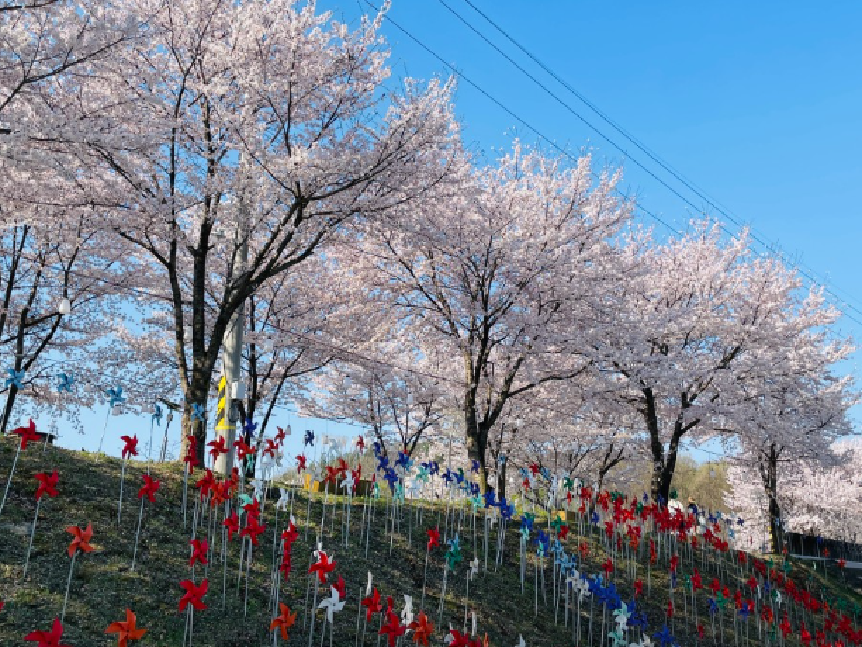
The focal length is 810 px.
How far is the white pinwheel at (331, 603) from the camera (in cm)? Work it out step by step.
Edge pixels: (341, 594), (324, 618)
Actual size: about 28.2 cm
Apparent size = sqrt((341 - 324)^2 + (618 - 594)^2) = 29 px
Depth = focal length * actual size / apparent size = 810 * 28.2 / 29 = 787.7 cm
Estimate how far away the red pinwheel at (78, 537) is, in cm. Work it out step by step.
Edge pixels: (70, 525), (73, 556)
Actual size: about 26.6 cm
Apparent size = sqrt((73 - 70)^2 + (556 - 525)^2) = 31 px
Depth = focal length * actual size / apparent size = 810 * 26.6 / 31 = 695.0 cm
